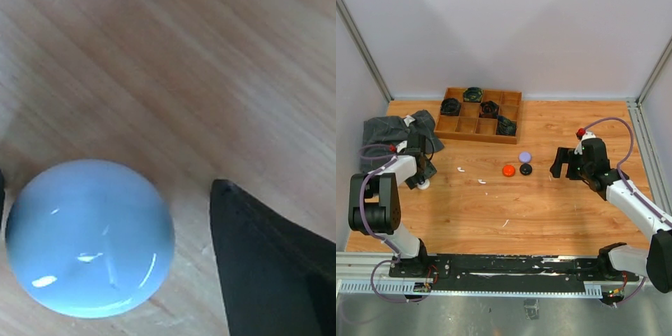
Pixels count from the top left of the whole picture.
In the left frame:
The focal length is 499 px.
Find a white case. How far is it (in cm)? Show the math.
Location: (88, 239)
Endpoints: (7, 238), (173, 238)
Span in pixels = 173 - 7 = 166 px
True span ≈ 4.6 cm
Distance from the camera = focal length · true span / span in pixels = 499 · 4.6 / 166 = 13.8 cm
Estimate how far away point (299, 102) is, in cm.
14.2
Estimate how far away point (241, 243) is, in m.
0.113
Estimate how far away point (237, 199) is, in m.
0.121
